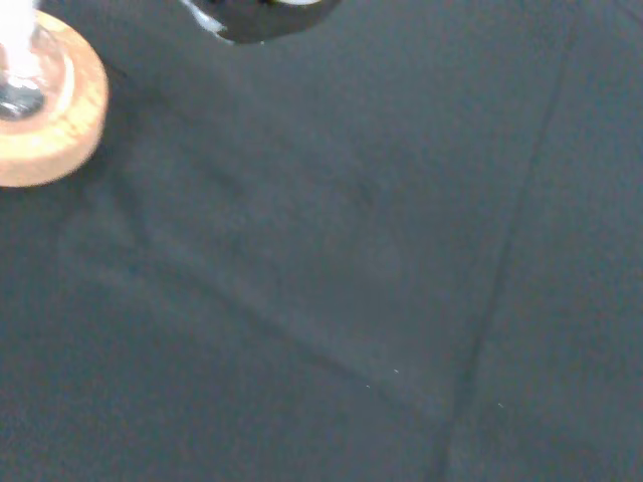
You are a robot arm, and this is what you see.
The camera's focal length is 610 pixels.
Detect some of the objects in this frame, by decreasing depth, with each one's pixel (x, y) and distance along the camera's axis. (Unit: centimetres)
round wooden coaster: [43, 148], 26.8 cm
clear glass: [33, 78], 26.3 cm

